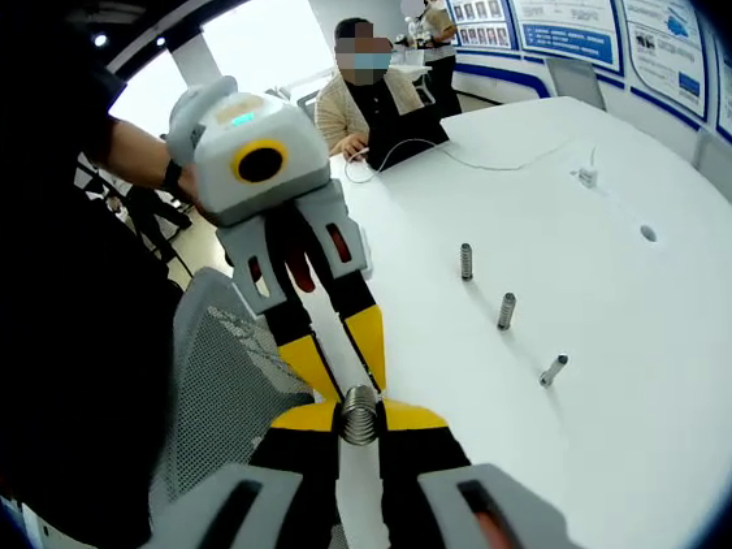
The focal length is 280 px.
Operator: Depth check: is the spring at (358,414) in front of point (479,81) from the camera's point of view? Write 1 for yes and 0 for no.
Robot: 1
Operator: how far is point (483,229) from the spring at (358,414) in real life
Robot: Roughly 37.7 centimetres
Operator: Can you tell me whether point (407,161) or point (278,151) is closer to the camera?
Robot: Point (278,151)
